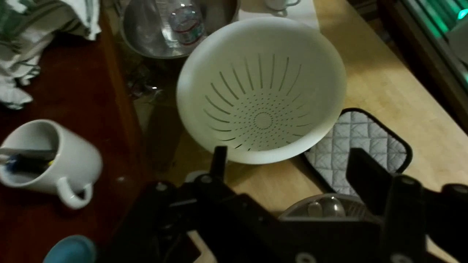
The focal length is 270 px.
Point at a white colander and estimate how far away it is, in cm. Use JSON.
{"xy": [261, 156], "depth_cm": 37.4}
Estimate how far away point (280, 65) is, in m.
0.53
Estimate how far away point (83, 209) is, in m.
0.38
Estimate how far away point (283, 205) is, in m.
0.50
